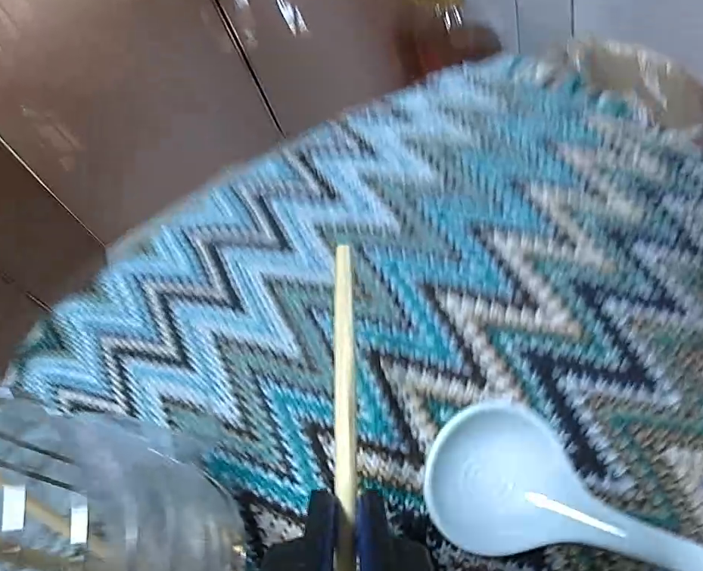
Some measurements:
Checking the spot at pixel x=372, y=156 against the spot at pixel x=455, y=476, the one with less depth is the spot at pixel x=455, y=476.
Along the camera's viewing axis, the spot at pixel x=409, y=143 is 0.26 m out.
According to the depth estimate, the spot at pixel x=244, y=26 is 0.73 m from the camera.
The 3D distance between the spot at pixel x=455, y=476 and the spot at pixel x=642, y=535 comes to 0.07 m.
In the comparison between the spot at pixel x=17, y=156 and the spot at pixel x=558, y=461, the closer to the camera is the spot at pixel x=558, y=461.
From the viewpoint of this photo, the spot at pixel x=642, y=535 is 0.11 m away.
